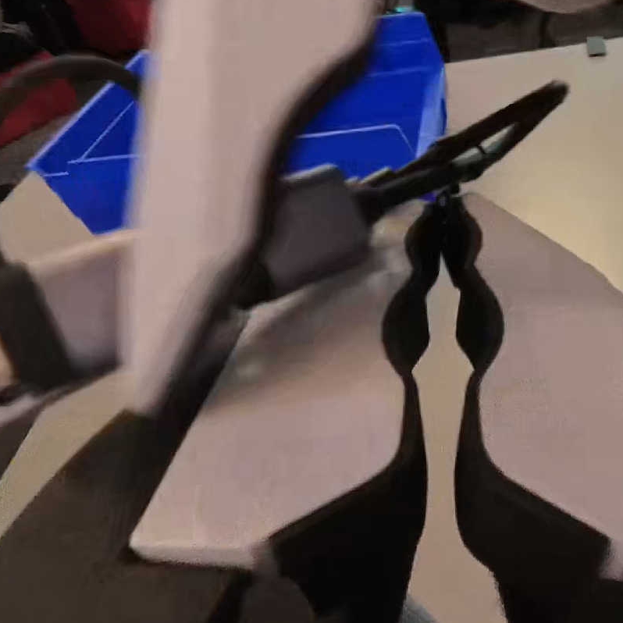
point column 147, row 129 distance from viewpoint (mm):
68
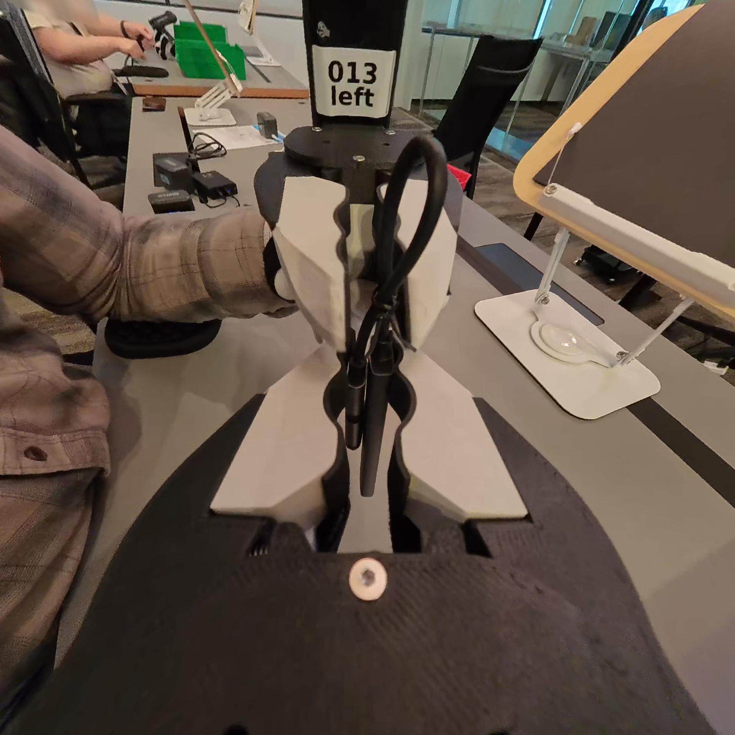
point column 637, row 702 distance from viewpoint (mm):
38
